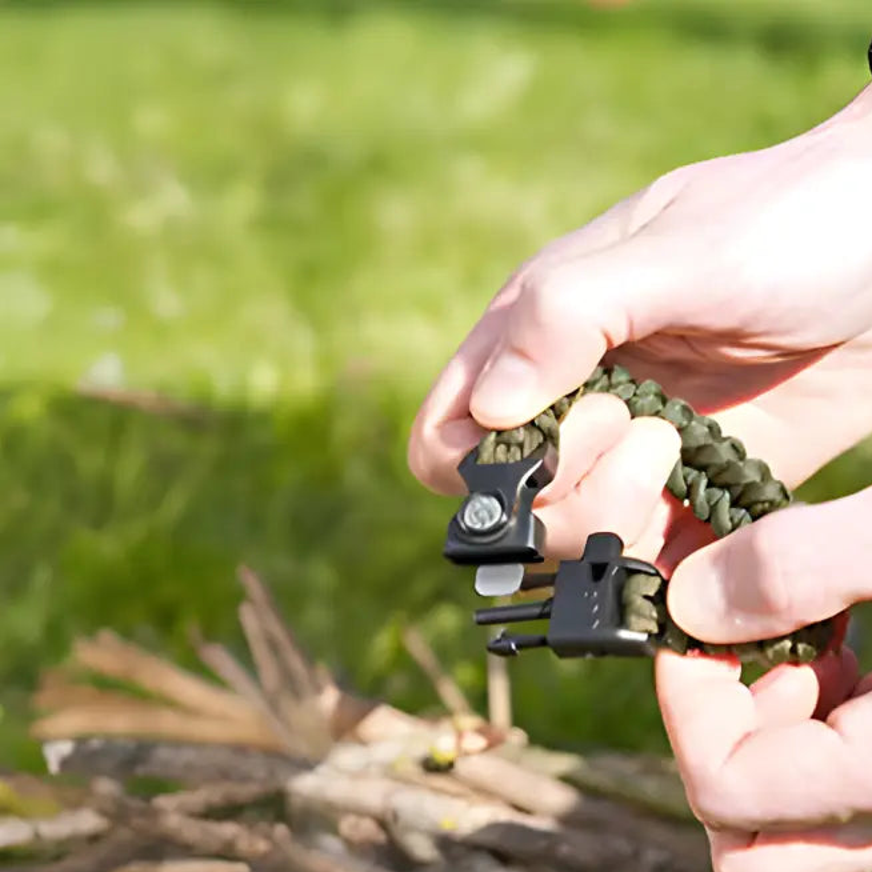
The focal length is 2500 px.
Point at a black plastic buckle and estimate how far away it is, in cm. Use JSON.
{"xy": [576, 607], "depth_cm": 57.1}
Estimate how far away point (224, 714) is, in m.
0.833
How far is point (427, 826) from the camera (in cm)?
71.7
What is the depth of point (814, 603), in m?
0.567
